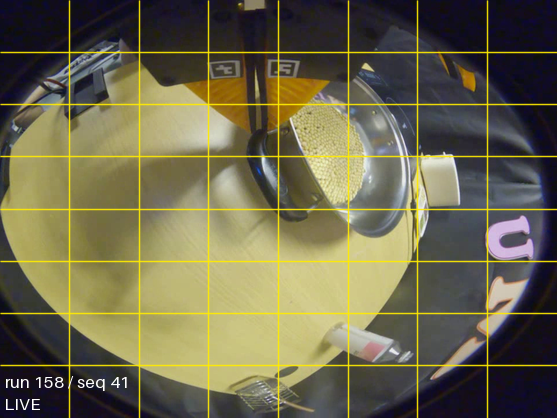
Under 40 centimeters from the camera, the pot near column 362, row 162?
Yep.
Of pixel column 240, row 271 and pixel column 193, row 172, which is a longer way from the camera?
Pixel column 240, row 271.
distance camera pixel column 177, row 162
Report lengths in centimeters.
15.5 centimeters.
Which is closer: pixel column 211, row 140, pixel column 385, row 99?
Pixel column 211, row 140.
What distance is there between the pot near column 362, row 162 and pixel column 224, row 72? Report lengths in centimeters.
29.8 centimeters.
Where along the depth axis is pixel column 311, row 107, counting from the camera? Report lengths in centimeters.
24.5 centimeters.
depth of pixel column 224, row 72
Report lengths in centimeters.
5.5 centimeters.
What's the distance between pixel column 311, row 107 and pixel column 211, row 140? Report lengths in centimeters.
17.2 centimeters.
